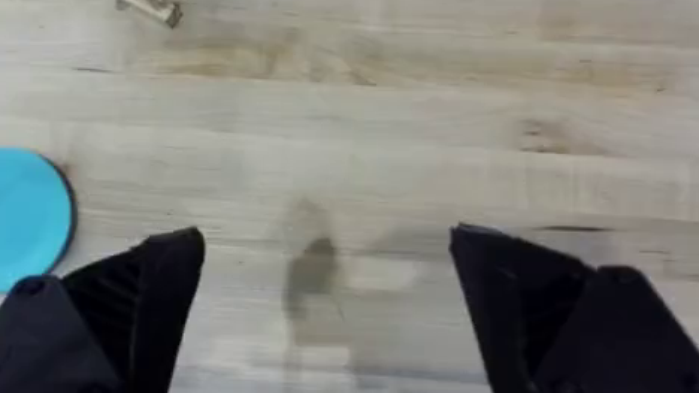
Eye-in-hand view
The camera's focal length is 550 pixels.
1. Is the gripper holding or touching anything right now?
No, the gripper's jaws are open and there is nothing between them.
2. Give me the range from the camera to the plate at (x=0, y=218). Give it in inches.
about 16.7 inches
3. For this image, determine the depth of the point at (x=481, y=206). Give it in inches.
about 16.9 inches
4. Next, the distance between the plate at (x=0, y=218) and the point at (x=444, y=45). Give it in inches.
about 15.1 inches
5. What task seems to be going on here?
Unclear; perhaps moving over a tabletop before picking something up.
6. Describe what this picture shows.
Two black gripper fingers are spread apart over a pale wooden surface, with part of a round, bright blue object at the left edge and a small, pale object at the top left.
